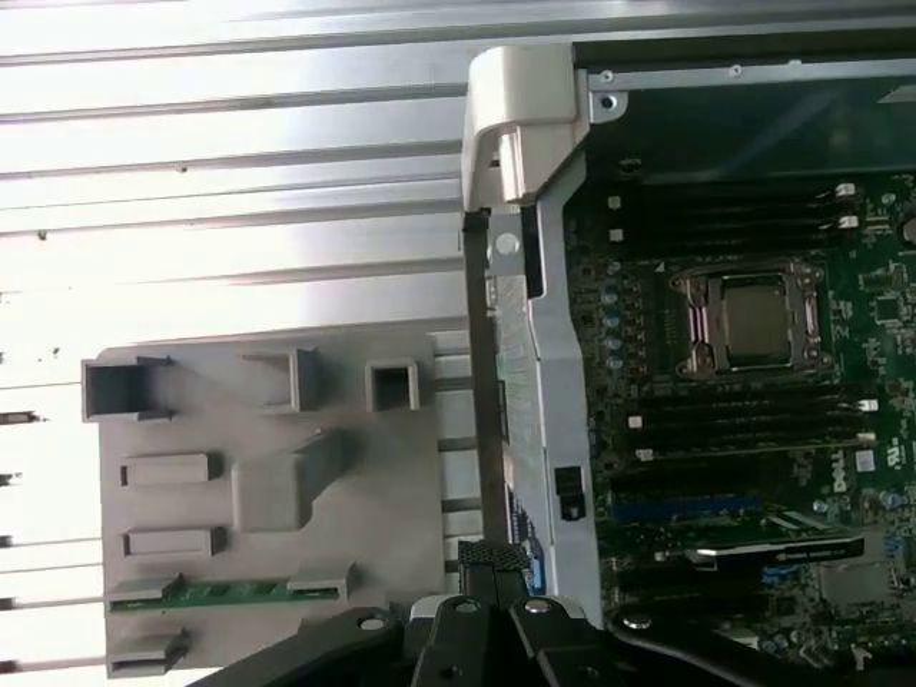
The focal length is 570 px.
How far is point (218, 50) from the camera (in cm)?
37.8
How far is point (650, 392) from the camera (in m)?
0.36
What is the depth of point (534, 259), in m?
0.23
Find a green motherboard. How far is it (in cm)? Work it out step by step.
Pixel: (746, 311)
Edge pixels: (740, 183), (740, 629)
Span in the image = 629 − 183 = 446 px
True span ≈ 28.3 cm
Distance = focal length × true span / span in the image = 570 × 28.3 / 446 = 36.2 cm
